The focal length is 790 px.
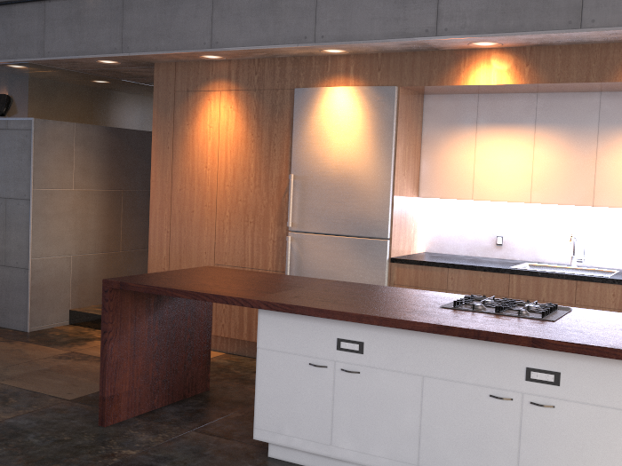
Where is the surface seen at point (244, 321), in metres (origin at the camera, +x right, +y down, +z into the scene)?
(-0.61, 0.81, 7.19)

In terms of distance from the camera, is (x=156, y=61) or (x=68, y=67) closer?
(x=156, y=61)

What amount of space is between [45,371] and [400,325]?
3.57m

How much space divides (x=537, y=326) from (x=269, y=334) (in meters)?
1.50

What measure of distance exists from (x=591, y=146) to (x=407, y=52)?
5.33 ft

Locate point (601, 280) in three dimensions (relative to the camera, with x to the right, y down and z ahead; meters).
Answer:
(2.08, 0.34, 5.69)

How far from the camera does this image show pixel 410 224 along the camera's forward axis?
6.79 meters

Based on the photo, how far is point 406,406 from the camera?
4175 mm

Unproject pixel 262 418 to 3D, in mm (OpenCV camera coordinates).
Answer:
(-284, 1090, 4619)

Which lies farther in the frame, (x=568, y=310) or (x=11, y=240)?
(x=11, y=240)

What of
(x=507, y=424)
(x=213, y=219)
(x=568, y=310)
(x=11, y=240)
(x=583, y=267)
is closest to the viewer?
(x=507, y=424)

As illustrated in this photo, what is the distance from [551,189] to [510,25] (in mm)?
1531

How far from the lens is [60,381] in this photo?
6112 millimetres

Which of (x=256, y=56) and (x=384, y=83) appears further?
(x=256, y=56)

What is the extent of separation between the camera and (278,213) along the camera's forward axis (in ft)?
22.9

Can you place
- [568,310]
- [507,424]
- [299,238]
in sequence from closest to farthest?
[507,424] < [568,310] < [299,238]

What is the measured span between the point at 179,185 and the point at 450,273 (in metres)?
2.78

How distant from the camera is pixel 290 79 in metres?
6.86

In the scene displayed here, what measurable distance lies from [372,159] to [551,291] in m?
1.75

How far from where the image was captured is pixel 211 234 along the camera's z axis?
24.1ft

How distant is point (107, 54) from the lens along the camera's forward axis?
7.22 meters

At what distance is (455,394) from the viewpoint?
4041mm

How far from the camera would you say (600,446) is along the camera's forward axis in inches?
146
